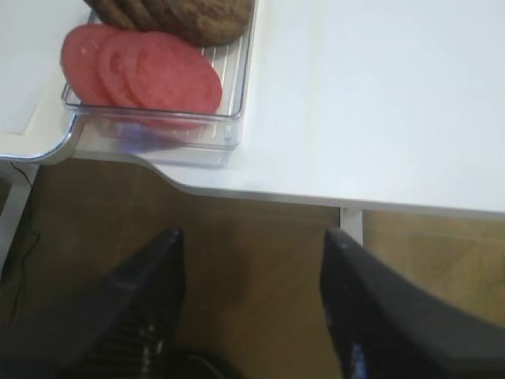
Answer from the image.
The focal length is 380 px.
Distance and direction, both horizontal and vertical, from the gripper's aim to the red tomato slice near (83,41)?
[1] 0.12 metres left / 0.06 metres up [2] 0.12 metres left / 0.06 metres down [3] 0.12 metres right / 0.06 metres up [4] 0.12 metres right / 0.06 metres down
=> [1]
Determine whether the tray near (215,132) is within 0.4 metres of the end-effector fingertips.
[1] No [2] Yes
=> [2]
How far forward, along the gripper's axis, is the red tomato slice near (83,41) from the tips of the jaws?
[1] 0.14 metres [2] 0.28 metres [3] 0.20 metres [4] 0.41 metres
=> [3]
